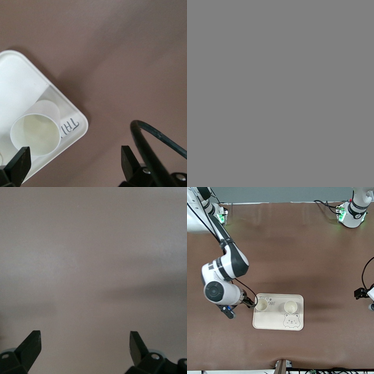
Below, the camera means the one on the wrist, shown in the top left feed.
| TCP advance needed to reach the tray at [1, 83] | 13.2cm. |
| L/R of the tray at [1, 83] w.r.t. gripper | Left. |
